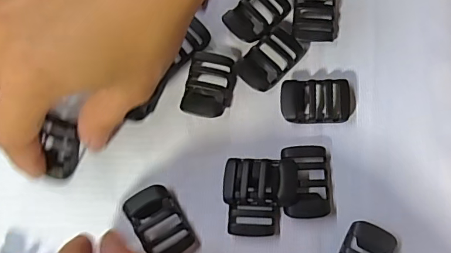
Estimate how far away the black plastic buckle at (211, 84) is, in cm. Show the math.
Edge pixels: (218, 53), (201, 117)
Actual span ≈ 3.8 cm
Span in the image = √((218 − 201)² + (117 − 53)²) = 66 px
Focal length ≈ 420 px
Depth = focal length × actual span ÷ span in the image = 420 × 3.8 ÷ 66 = 24.2 cm
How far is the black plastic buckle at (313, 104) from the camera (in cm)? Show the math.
Edge pixels: (280, 102), (355, 100)
Actual span ≈ 4.2 cm
Span in the image = √((355 − 280)² + (102 − 100)²) = 75 px
Depth = focal length × actual span ÷ span in the image = 420 × 4.2 ÷ 75 = 23.5 cm
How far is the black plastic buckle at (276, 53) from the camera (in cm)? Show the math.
Edge pixels: (246, 84), (294, 36)
Actual span ≈ 3.9 cm
Span in the image = √((294 − 246)² + (84 − 36)²) = 68 px
Depth = focal length × actual span ÷ span in the image = 420 × 3.9 ÷ 68 = 24.1 cm
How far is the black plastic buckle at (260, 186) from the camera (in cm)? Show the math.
Edge pixels: (223, 181), (298, 184)
Actual span ≈ 4.0 cm
Span in the image = √((298 − 223)² + (184 − 181)²) = 75 px
Depth = focal length × actual span ÷ span in the image = 420 × 4.0 ÷ 75 = 22.4 cm
